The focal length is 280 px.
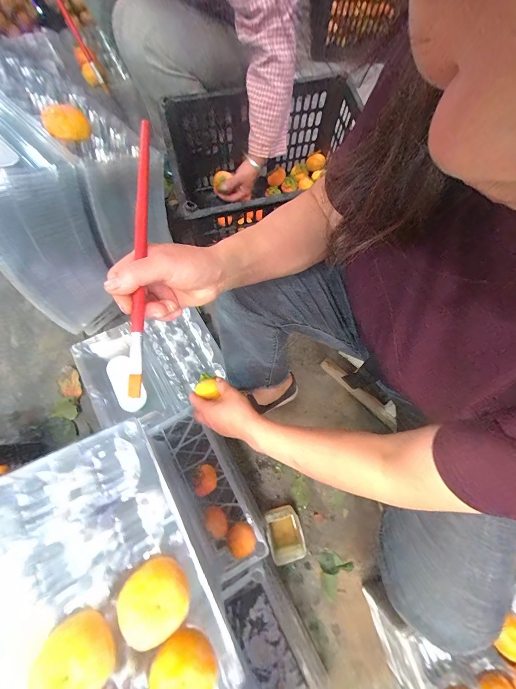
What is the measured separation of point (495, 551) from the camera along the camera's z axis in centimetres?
33.8

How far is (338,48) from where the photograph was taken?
1.202m

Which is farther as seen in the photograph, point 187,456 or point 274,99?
point 274,99

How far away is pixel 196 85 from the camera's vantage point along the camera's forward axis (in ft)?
2.229

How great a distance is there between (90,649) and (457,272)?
39.9 centimetres

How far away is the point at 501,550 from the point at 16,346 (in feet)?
3.536

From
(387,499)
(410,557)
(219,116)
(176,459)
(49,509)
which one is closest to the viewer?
(49,509)

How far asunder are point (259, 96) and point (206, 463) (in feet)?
2.749

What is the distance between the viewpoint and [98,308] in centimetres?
60.2

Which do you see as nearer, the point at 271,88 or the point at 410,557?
the point at 410,557

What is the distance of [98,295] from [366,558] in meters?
0.857

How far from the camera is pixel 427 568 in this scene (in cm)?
34.9

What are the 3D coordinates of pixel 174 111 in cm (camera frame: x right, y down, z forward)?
(-20.5, -57.5, 69.0)

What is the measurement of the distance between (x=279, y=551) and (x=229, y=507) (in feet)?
0.702

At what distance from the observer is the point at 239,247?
0.306m

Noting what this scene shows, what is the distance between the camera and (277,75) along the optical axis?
2.055 ft

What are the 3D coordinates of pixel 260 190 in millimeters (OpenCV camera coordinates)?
(10, -517, 942)

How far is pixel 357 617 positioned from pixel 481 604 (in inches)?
17.87

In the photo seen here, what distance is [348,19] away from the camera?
3.865 ft

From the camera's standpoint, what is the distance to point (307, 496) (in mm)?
698

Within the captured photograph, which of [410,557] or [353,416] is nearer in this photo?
[410,557]

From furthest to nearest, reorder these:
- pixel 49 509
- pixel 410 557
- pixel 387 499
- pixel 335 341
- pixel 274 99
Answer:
1. pixel 274 99
2. pixel 335 341
3. pixel 410 557
4. pixel 387 499
5. pixel 49 509

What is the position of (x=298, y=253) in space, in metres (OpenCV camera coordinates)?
(0.052, -0.115, 0.357)
